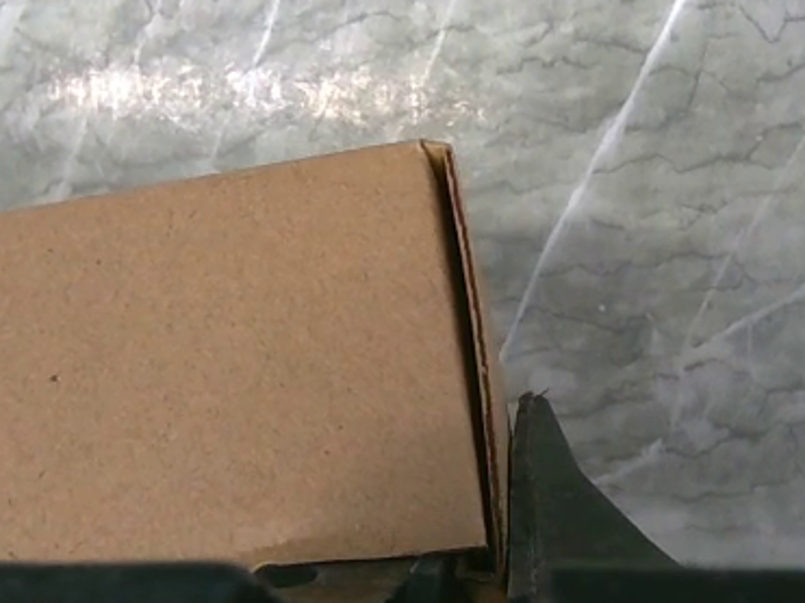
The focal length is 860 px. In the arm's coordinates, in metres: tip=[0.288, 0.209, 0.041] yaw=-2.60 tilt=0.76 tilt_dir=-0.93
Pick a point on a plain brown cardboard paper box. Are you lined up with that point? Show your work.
Plain brown cardboard paper box: at (239, 365)
Where the gripper would land, going straight down: (523, 380)
Gap right in the picture ≈ -0.021 m
Gap up in the picture ≈ 0.020 m
Picture right, in the arm's axes = (cos(yaw), sin(yaw)) = (cos(-2.60), sin(-2.60)) = (-0.857, -0.516)
Picture up, in the arm's axes = (-sin(yaw), cos(yaw)) = (0.516, -0.857)
Move = gap right × picture right + gap up × picture up = -0.021 × (-0.857, -0.516) + 0.020 × (0.516, -0.857) = (0.028, -0.006) m
Target = tip + move = (0.288, 0.209) + (0.028, -0.006) = (0.316, 0.203) m
Distance to move = √(0.028² + (-0.006)²) = 0.029 m
Lined up (within 0.02 m)? 0.029 ≥ 0.02, so no
